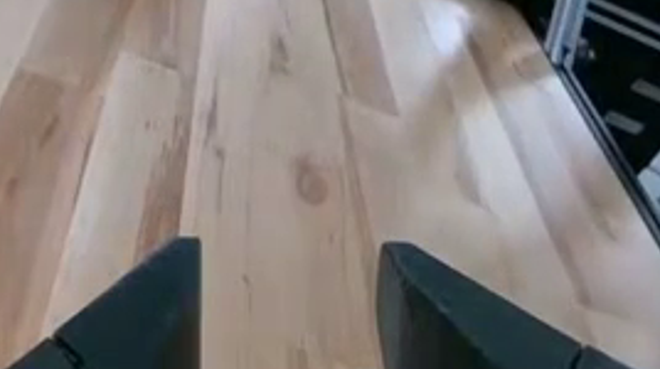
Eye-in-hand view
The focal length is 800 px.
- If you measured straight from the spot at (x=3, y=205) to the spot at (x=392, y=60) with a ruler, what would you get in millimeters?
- ~337 millimeters.
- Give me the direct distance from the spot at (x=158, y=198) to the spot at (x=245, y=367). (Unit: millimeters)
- ~87 millimeters.
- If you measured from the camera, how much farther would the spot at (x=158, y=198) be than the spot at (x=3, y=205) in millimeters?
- ~48 millimeters.
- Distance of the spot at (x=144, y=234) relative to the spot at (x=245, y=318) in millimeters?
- ~53 millimeters.
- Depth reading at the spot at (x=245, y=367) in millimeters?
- ~295 millimeters.
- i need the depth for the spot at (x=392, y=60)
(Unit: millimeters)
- ~569 millimeters.
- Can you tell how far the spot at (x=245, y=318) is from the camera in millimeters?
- ~314 millimeters.
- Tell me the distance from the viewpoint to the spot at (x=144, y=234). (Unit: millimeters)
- ~319 millimeters.
